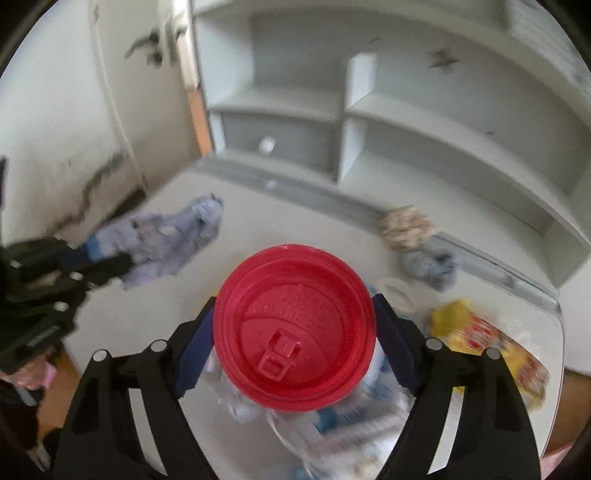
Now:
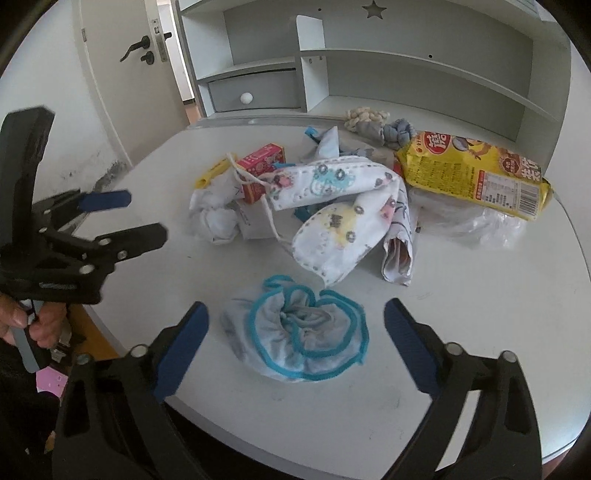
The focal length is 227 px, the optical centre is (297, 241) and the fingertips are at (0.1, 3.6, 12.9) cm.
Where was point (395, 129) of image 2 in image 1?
[438, 264]
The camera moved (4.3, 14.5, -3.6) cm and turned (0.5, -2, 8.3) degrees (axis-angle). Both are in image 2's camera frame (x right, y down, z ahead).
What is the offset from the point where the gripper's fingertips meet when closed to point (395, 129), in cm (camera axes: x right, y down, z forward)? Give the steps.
In image 1: (438, 264)
Lens distortion: too large to triangulate
Estimated depth ≈ 24.2 cm
Right of the camera ≈ 12.3 cm
Down from the camera ≈ -14.1 cm
From the fingertips = (right, down, depth) − fingertips = (12.3, -14.1, 24.2) − (0.1, 3.6, 12.9) = (12.2, -17.7, 11.3) cm
Would the fingertips close on that exact spot? no
